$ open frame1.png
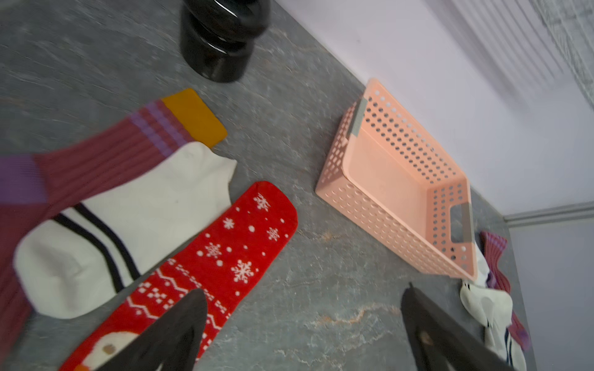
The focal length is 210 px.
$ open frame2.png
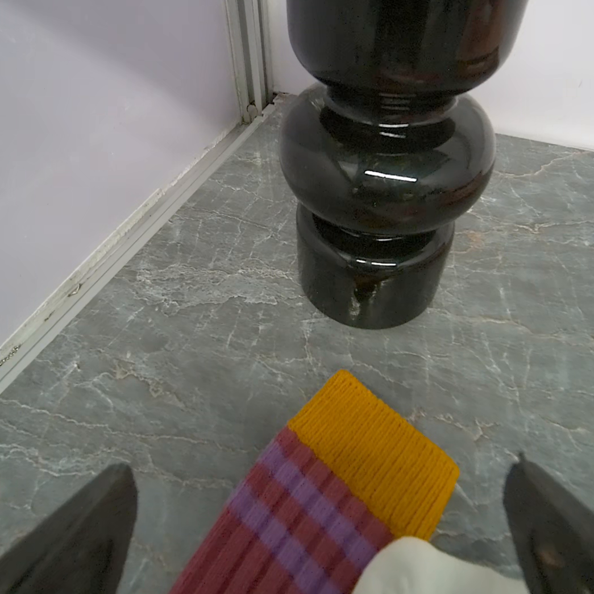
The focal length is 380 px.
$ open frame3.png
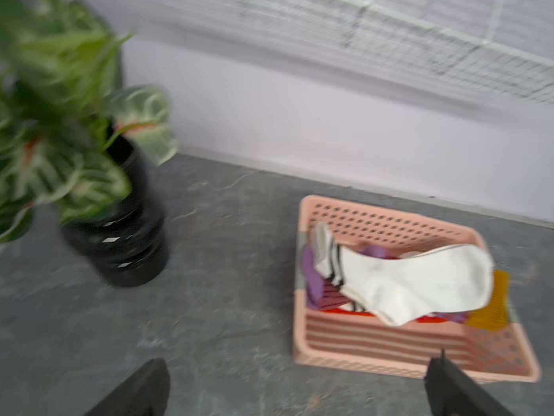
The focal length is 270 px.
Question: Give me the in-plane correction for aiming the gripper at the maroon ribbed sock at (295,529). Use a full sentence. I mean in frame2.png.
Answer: The planar move that aligns the end effector with the maroon ribbed sock at (295,529) is 0.3 inches to the left and 2.8 inches down.

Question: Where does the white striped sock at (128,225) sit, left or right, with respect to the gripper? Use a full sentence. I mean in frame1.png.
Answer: Horizontally, the white striped sock at (128,225) is offset from the gripper to the left.

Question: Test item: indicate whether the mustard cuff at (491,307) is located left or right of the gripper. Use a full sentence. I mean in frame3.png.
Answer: The mustard cuff at (491,307) lies to the gripper's right.

